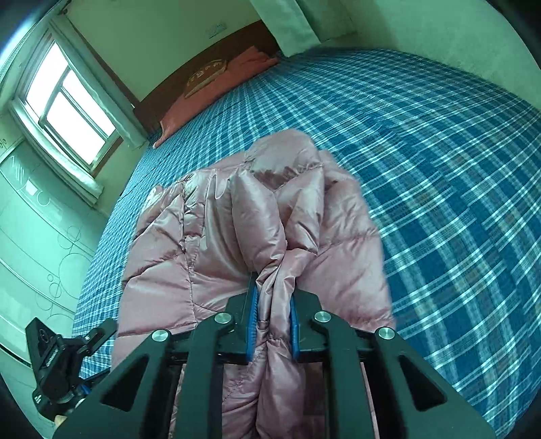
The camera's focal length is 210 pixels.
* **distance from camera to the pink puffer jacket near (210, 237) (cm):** 15.3
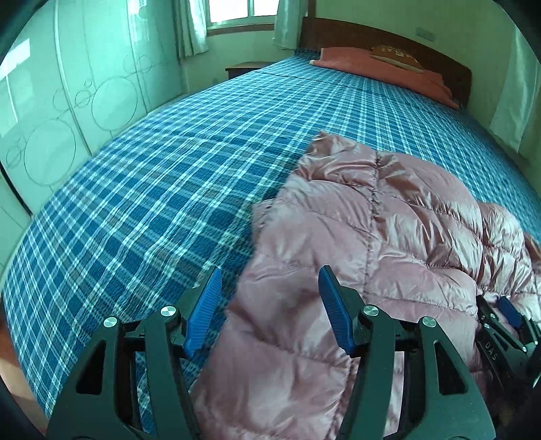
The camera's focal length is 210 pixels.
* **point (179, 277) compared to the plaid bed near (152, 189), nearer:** point (179, 277)
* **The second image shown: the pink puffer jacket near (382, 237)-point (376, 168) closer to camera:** pink puffer jacket near (382, 237)
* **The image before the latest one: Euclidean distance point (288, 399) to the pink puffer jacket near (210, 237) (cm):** 12.2
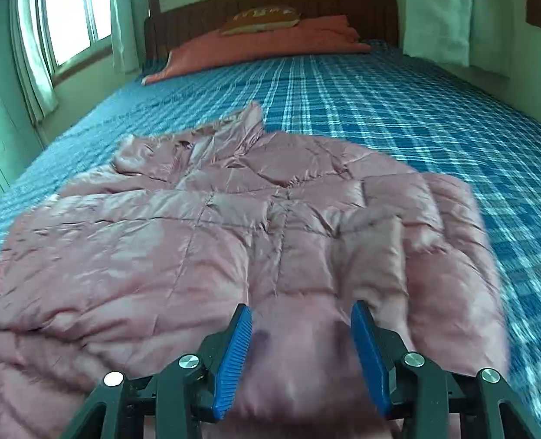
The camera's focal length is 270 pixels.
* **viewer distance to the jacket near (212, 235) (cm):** 18.6
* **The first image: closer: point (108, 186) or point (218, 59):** point (218, 59)
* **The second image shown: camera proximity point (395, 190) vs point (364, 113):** point (395, 190)
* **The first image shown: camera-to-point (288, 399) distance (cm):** 7.3
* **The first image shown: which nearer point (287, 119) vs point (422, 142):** point (422, 142)
